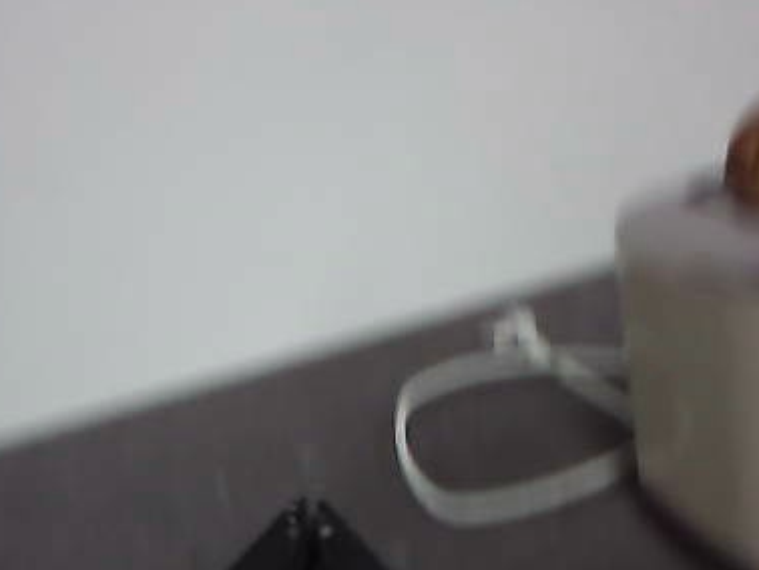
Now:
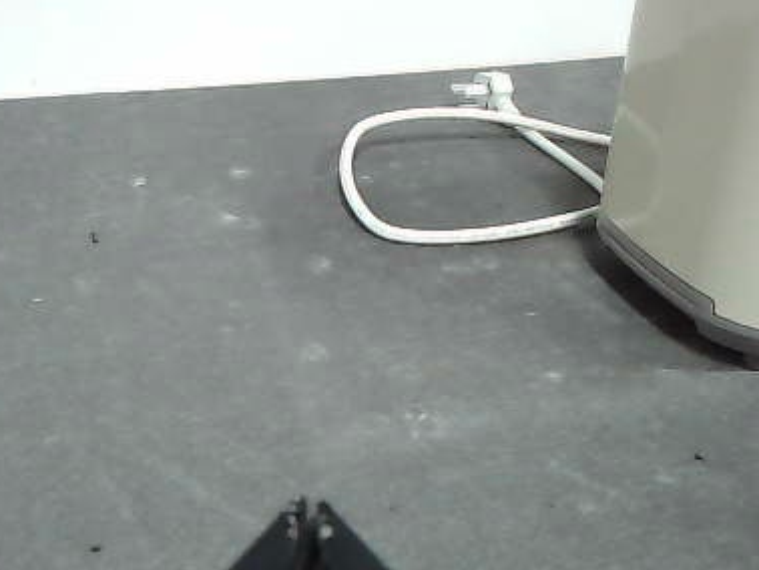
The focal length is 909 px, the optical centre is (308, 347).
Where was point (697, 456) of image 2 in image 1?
out of view
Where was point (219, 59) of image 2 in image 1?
[270, 335]
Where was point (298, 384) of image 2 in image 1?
out of view
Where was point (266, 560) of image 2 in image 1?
on the gripper
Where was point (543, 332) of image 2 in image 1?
out of view
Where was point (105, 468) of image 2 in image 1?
out of view
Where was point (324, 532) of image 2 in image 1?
on the gripper
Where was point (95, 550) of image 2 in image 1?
out of view
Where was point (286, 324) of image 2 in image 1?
out of view
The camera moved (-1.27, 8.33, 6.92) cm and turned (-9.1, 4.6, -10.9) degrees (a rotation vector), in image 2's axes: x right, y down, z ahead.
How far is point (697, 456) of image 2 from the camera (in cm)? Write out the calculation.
In image 1: out of view, so can't triangulate
Estimated depth ~ 33.9 cm
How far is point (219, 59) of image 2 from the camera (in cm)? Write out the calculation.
In image 1: (270, 335)
Lens distortion: small
Without the rotation = (270, 335) rotated by (9.1, -4.6, 10.9) degrees = (213, 175)
Shift in y = 175 - 59 = 116 px
Pixels from centre = 175 - 347 = -172 px
Depth = (focal length * move down - pixels from centre * move ahead) / shift = (909 * 8.33 - (-172) * 6.92) / 116 = (7571.97 - (-1190.24)) / 116 = 8762.21 / 116 = 75.5 cm
